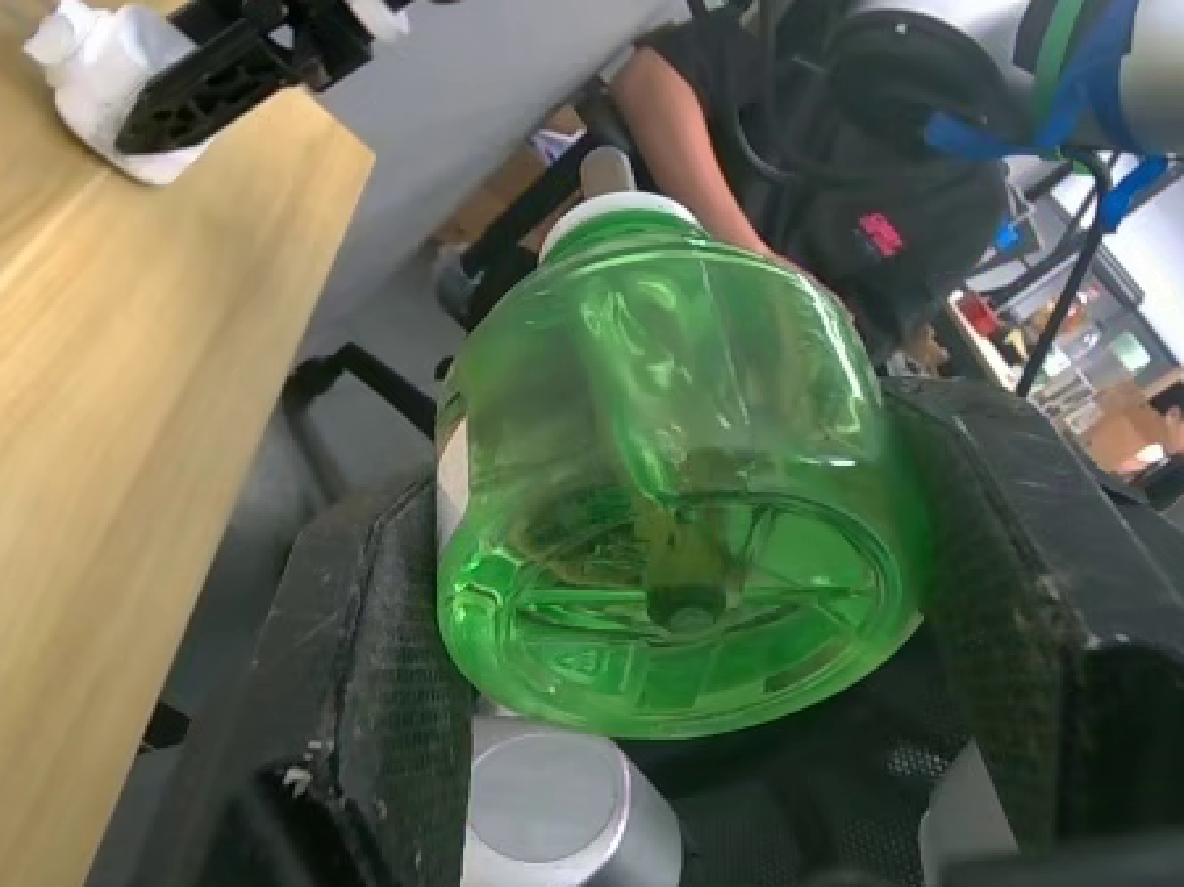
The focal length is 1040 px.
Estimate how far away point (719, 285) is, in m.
0.09
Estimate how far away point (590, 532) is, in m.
0.08
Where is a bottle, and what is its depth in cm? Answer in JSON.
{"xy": [682, 517], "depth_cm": 8.0}
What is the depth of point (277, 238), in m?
0.45
